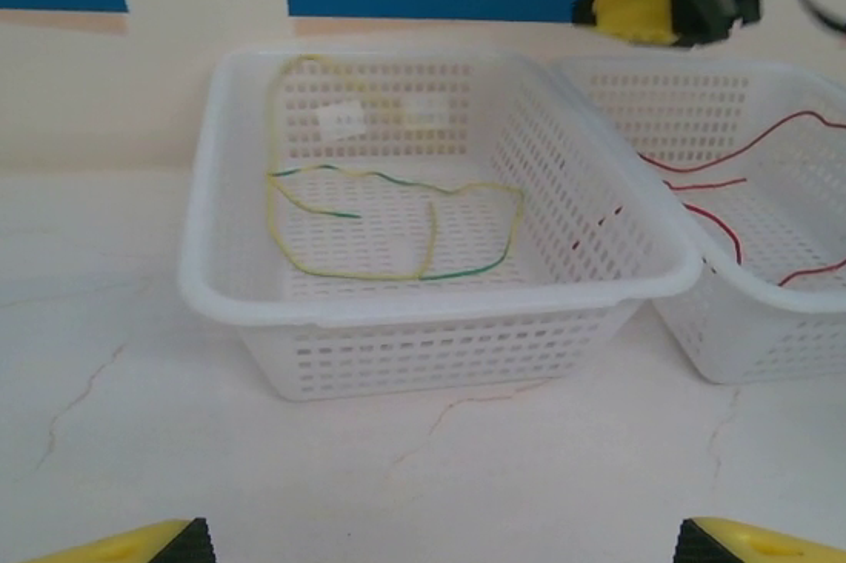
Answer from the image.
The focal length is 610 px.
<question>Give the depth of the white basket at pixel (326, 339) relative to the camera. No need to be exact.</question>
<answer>About 29 centimeters.</answer>
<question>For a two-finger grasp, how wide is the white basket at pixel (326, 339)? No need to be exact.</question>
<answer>About 27 centimeters.</answer>
